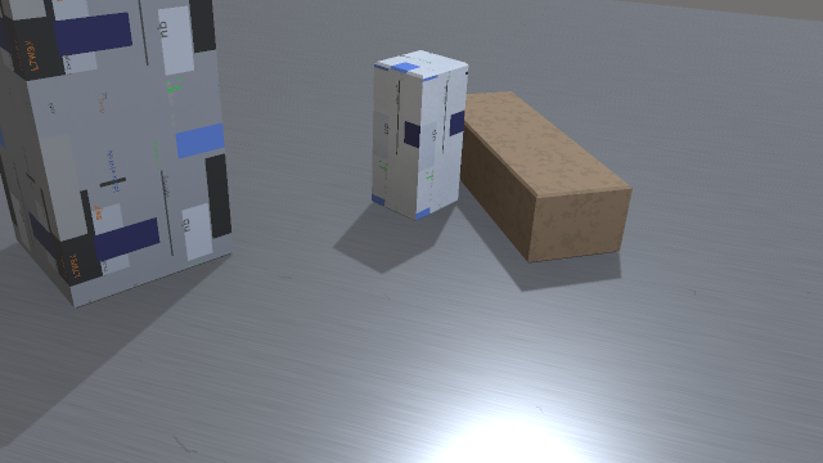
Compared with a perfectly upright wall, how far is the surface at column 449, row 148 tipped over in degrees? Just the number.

0

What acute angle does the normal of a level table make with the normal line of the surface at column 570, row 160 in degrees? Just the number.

0

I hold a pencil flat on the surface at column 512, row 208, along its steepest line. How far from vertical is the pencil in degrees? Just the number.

0

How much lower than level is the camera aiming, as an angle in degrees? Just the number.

29

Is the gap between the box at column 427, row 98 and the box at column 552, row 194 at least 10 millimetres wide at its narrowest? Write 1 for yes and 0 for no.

0

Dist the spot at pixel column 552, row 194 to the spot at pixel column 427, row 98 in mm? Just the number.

50

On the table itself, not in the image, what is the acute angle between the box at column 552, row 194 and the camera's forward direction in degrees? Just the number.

18

